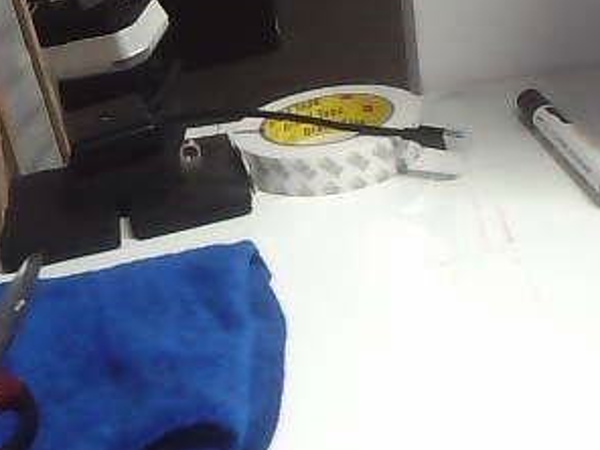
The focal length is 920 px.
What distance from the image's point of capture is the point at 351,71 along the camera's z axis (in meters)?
3.189

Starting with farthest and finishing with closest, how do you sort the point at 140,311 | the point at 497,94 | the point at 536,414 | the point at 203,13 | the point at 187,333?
the point at 203,13
the point at 497,94
the point at 140,311
the point at 187,333
the point at 536,414

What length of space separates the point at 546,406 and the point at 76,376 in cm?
19.1

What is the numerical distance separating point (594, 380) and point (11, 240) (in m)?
0.348

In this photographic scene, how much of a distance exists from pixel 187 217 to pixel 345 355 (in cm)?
18.1

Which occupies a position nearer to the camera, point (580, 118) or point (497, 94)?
point (580, 118)

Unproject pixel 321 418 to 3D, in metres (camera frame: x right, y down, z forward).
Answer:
(0.009, 0.078, 0.365)

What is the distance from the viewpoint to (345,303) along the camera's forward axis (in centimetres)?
44.0

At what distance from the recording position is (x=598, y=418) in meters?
0.339

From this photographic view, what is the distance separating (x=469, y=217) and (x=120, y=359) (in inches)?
8.27

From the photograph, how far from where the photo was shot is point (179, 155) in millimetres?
565

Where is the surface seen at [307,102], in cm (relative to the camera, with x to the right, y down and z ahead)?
(0.4, -8.2, 62.7)

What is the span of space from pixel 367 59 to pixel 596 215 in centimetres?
286.4

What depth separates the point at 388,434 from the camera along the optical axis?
350mm

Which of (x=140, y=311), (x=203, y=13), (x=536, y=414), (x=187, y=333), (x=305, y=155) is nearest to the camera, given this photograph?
(x=536, y=414)

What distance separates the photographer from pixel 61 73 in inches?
120.49

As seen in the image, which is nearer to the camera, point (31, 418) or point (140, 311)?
point (31, 418)

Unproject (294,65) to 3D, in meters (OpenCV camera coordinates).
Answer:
(-0.020, -0.566, 3.357)

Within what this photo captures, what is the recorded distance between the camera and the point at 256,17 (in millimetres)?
3569

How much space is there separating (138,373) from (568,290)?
0.637 ft

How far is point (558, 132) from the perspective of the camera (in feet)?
1.771

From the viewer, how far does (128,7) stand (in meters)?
3.285

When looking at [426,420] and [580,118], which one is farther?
[580,118]
